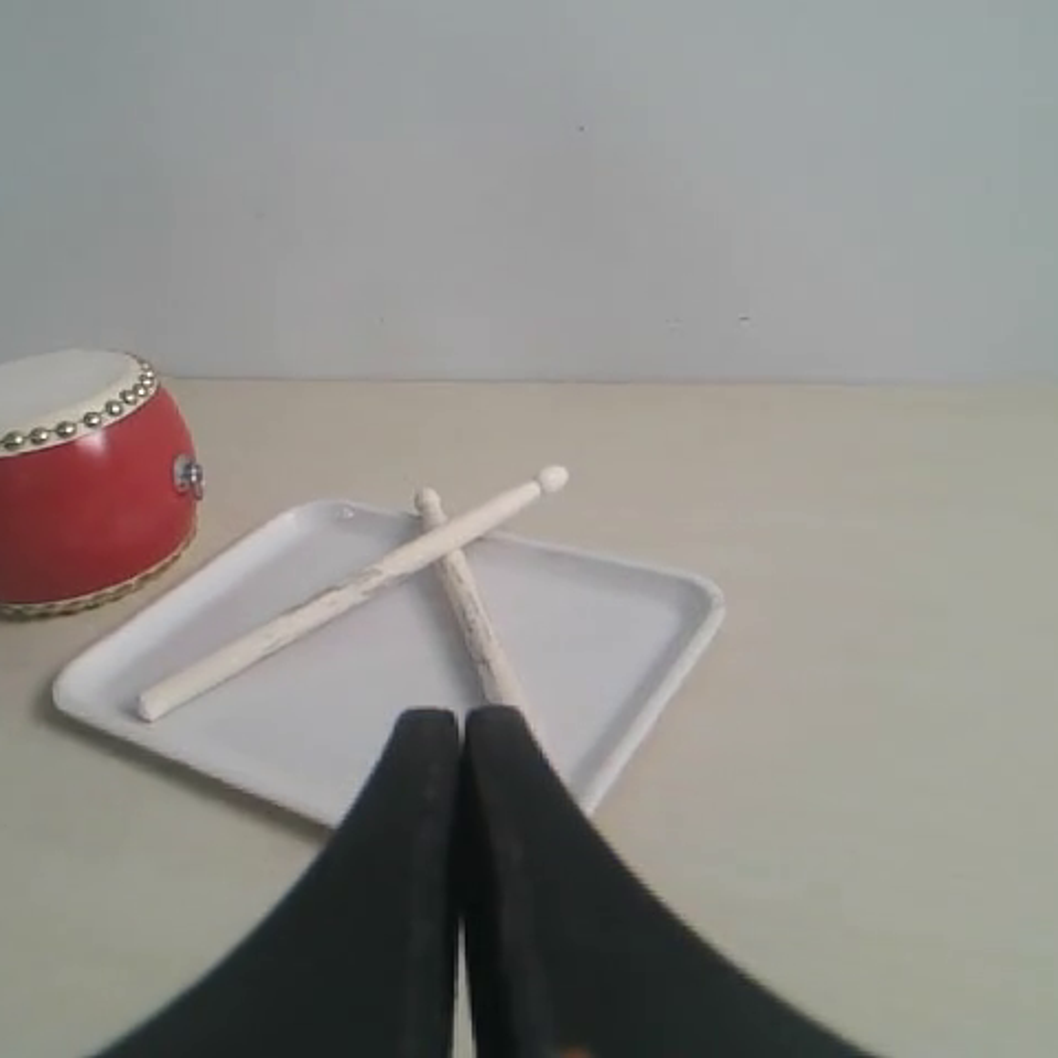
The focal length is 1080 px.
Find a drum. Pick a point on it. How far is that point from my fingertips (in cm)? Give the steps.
Where the fingertips would meet: pixel (465, 790), depth ≈ 12.0 cm
Drum: pixel (49, 494), depth ≈ 53.5 cm
Forward = object depth - fingertip depth = 53.5 - 12.0 = 41.5 cm
Right of the fingertips ≈ -19.8 cm
Down from the fingertips ≈ -2.9 cm
Total distance = sqrt(forward^2 + right^2 + down^2) = sqrt(41.5^2 + (-19.8)^2 + (-2.9)^2) = 46.1 cm
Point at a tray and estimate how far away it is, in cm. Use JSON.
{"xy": [633, 640], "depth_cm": 47.7}
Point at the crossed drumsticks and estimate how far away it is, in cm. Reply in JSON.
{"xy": [333, 598], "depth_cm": 51.1}
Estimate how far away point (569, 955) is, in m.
0.071
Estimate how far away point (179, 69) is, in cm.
73.2
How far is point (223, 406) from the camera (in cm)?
80.2
